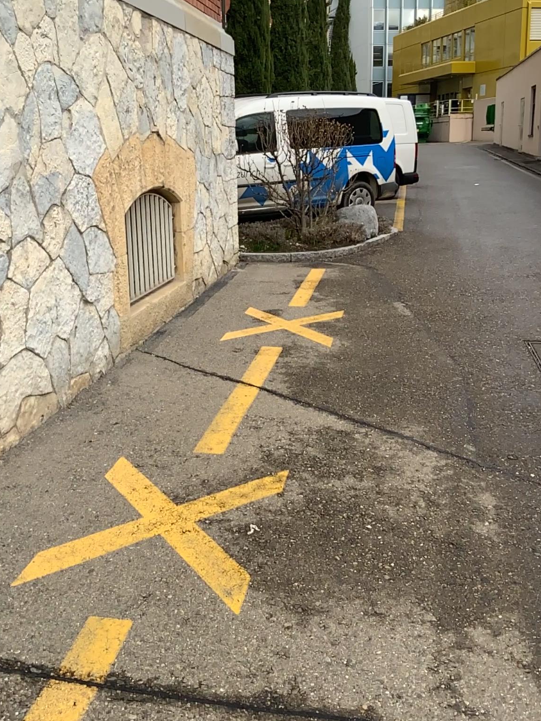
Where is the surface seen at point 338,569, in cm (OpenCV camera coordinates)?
(24, 73, 266)

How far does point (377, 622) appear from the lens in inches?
94.2

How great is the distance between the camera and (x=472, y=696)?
2103mm

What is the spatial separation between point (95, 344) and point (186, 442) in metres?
1.21

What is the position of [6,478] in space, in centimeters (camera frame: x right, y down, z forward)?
(-115, 52, 329)

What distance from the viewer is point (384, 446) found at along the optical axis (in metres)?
3.68

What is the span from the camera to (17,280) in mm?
3560

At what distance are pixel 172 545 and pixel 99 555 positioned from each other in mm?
269

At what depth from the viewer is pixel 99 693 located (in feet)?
6.97

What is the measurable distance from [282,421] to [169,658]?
1.83 m

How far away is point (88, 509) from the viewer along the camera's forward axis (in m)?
3.06

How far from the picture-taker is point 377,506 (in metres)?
3.10

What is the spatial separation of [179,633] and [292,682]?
0.39 meters

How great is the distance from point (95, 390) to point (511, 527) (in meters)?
2.52

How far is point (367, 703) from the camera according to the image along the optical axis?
6.83 ft

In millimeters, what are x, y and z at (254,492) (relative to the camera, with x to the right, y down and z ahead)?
(-57, 450, 2595)

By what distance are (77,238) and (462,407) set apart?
2.35m

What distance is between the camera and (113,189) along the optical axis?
4603 mm
